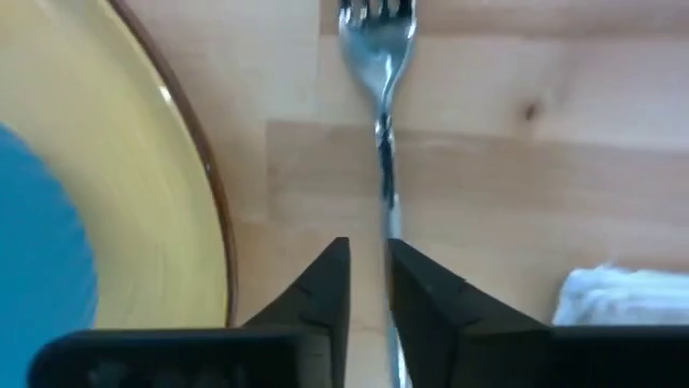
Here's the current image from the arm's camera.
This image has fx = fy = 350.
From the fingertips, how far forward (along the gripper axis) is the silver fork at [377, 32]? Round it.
3 cm

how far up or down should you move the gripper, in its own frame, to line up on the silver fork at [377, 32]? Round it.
up 7 cm

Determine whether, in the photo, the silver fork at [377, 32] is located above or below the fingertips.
above

